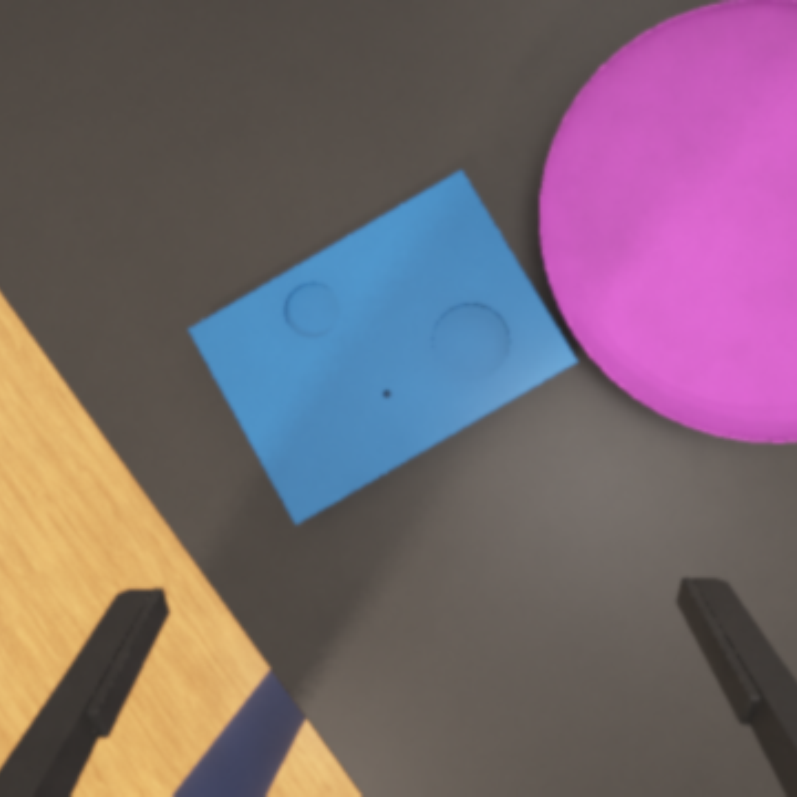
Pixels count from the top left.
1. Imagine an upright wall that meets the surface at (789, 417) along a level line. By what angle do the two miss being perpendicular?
Around 23°.
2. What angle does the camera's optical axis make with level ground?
Around 84°.
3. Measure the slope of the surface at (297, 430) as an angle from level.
Around 0°.
